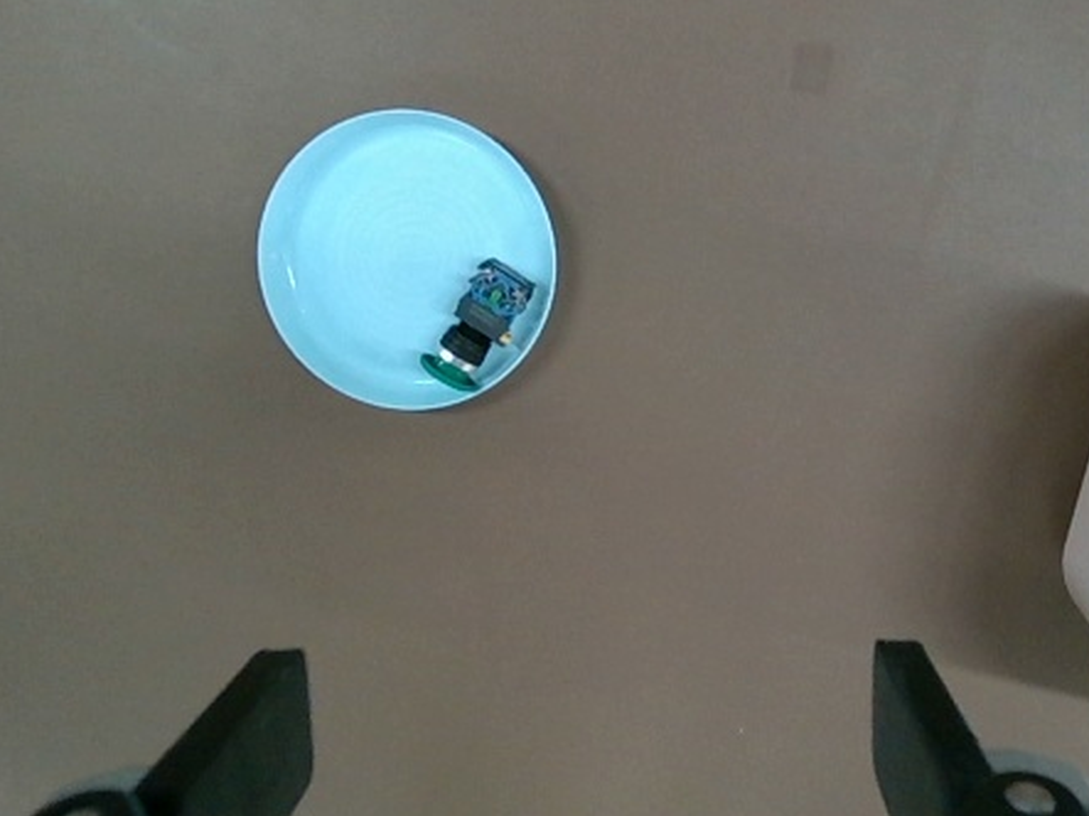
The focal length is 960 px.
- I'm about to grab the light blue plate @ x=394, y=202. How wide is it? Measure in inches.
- 7.2 in
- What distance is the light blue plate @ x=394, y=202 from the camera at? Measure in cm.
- 59.3 cm
